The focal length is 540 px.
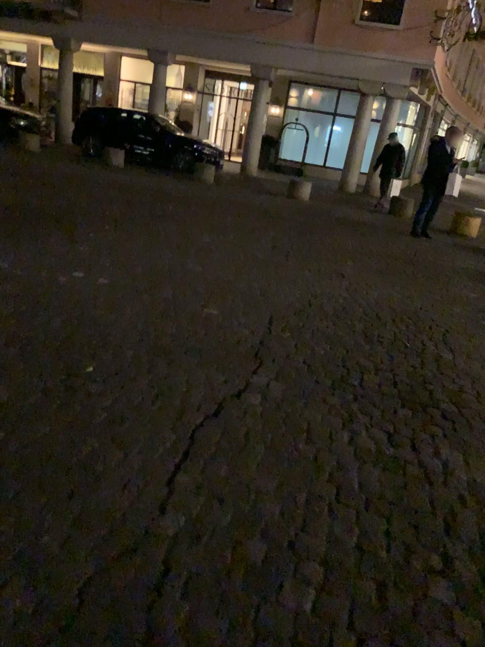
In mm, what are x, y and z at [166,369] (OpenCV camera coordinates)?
(-376, 264, 2701)

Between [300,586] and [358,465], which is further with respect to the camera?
[358,465]

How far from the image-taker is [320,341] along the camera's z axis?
135 inches

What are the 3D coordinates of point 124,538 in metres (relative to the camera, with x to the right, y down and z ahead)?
(-0.35, 0.66, 1.59)

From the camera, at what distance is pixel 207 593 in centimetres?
146

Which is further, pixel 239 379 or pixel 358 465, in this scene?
pixel 239 379

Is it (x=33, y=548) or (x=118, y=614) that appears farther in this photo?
(x=33, y=548)

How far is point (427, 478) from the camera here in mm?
2180

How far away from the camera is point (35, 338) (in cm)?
275

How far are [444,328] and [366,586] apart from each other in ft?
9.64

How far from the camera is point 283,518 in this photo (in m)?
1.80

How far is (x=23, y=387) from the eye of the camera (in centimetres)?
230

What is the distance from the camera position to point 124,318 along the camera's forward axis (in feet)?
10.6

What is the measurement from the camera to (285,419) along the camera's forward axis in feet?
7.96

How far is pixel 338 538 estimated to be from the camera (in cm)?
175

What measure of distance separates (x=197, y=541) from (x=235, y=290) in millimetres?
2693

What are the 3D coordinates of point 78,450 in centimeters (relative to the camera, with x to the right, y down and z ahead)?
(-59, 48, 195)

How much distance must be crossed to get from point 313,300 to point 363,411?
1.73m

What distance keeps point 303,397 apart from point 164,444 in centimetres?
85

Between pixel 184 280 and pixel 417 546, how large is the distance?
9.27 ft

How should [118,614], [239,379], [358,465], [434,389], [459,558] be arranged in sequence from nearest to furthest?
1. [118,614]
2. [459,558]
3. [358,465]
4. [239,379]
5. [434,389]

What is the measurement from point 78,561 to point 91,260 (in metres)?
3.09

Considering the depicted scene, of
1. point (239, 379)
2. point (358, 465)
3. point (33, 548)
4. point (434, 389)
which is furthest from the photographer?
point (434, 389)
